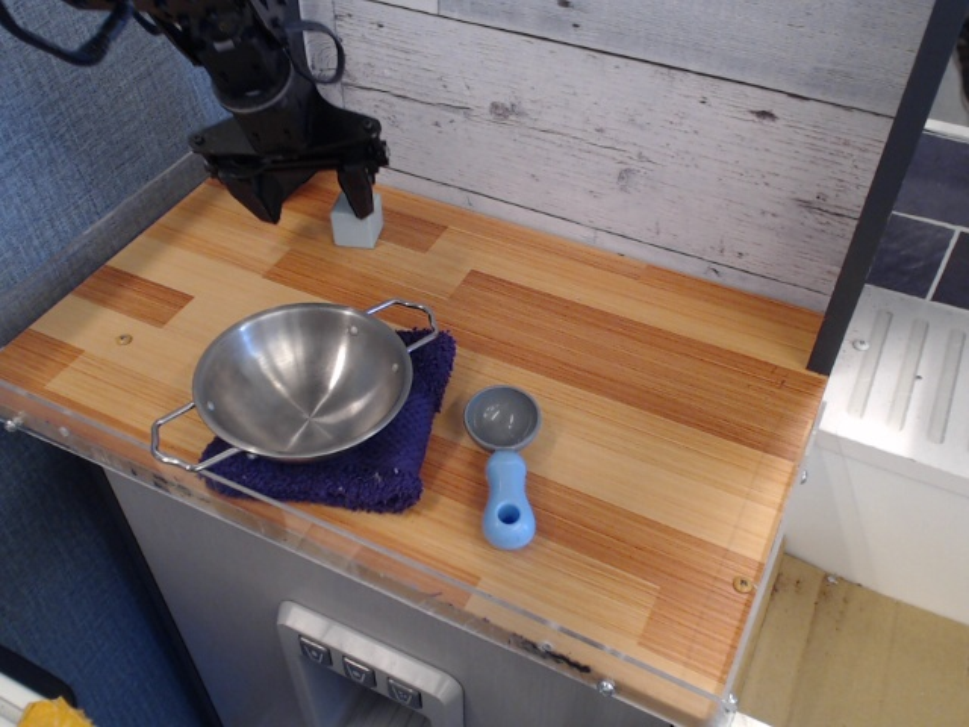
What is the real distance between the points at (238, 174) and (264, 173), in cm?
1.6
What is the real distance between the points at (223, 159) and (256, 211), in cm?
4.1
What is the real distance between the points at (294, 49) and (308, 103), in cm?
2.9
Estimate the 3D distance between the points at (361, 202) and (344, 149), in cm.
3.7
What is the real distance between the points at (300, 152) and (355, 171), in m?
0.03
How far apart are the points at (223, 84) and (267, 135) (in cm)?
4.2
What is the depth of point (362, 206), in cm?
51.7
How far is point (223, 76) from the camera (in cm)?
41.8
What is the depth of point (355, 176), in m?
0.49
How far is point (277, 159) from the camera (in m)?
0.47
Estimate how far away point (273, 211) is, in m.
0.53
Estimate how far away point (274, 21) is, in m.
0.40
